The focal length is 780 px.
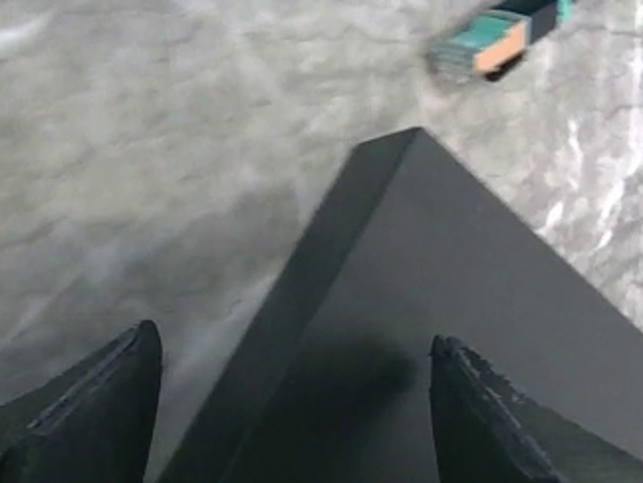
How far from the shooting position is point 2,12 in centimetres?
14.4

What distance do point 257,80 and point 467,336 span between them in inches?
2.79

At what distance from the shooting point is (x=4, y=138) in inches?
5.62

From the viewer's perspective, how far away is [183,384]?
0.157 meters

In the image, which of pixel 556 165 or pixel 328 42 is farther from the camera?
pixel 556 165

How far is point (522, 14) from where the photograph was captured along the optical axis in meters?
0.190

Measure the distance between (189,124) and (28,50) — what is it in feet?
0.110

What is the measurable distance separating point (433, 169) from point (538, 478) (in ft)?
0.291

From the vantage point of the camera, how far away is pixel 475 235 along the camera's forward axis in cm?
16.4

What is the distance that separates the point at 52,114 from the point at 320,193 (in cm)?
5.9

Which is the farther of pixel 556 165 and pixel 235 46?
pixel 556 165

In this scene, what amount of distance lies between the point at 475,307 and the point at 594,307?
0.037 m

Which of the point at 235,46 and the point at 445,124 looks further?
the point at 445,124

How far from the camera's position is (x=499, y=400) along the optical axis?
4.18 inches

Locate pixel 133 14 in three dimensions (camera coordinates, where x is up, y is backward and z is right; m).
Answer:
(0.045, -0.156, -0.038)

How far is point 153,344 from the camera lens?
0.476 ft

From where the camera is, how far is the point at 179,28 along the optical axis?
0.161 metres

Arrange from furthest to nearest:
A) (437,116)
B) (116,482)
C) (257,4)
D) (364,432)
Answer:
1. (437,116)
2. (257,4)
3. (364,432)
4. (116,482)

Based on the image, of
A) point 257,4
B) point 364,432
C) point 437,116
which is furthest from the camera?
point 437,116

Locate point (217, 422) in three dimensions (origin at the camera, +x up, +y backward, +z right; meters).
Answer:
(-0.034, -0.148, -0.020)

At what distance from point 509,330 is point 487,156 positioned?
5.3cm

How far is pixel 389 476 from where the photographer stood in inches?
5.91

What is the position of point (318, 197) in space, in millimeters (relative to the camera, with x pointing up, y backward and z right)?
(10, -175, -1)
